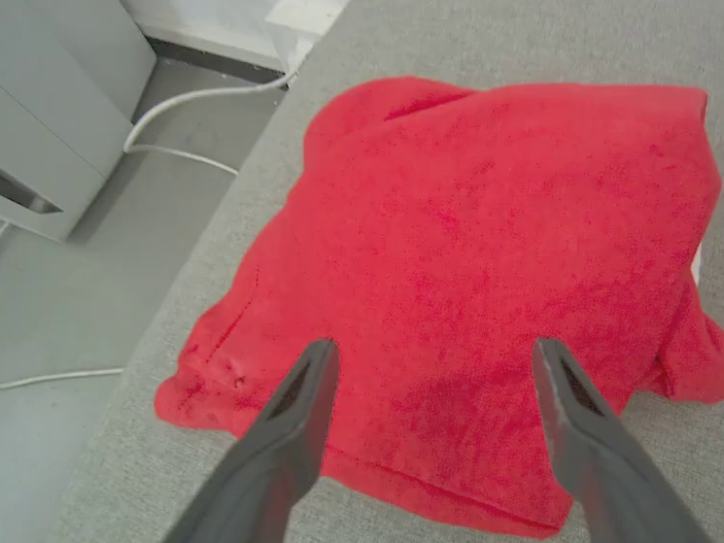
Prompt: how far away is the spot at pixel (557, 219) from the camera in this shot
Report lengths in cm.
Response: 17 cm

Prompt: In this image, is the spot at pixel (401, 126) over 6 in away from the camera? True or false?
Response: True

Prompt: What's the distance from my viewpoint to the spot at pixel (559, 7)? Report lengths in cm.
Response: 28 cm

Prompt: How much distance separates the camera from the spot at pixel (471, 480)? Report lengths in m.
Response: 0.16 m

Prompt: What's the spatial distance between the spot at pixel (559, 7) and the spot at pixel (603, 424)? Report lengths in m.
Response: 0.29 m

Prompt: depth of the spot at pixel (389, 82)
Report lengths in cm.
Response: 22 cm

